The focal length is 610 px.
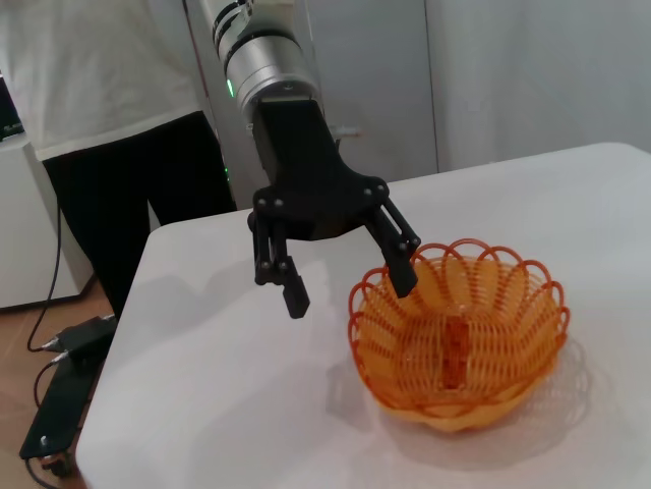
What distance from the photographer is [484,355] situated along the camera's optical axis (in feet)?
1.355

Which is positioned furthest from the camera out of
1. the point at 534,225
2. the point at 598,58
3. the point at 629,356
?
the point at 598,58

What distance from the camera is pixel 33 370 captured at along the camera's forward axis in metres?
1.821

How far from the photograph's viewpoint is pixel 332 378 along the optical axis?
1.424ft

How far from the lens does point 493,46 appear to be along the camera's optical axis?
1.434 m

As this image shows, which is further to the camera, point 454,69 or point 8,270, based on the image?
point 8,270

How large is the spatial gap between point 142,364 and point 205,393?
72 mm

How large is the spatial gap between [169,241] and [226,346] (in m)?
0.233

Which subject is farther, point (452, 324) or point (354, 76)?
point (354, 76)

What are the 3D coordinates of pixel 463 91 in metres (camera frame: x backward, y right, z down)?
(-1.685, 0.356, -0.423)

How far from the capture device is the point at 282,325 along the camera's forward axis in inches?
19.77

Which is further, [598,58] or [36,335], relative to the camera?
[36,335]

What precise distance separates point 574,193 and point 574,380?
319 mm

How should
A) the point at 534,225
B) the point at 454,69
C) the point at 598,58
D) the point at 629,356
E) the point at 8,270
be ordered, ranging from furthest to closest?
the point at 8,270 > the point at 454,69 > the point at 598,58 > the point at 534,225 > the point at 629,356

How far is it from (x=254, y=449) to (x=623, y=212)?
435 millimetres

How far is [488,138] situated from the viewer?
5.187 ft

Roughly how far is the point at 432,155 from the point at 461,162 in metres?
0.256

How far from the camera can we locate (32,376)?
179.5 centimetres

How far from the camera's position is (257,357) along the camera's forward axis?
46.7 centimetres

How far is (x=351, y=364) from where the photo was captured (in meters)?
0.446

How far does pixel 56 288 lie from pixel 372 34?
53.72 inches

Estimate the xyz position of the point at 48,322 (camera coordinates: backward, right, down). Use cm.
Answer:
(-208.0, -95.0, 25.4)

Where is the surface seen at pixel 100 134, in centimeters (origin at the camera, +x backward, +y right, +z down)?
(-109.2, -40.8, -19.6)
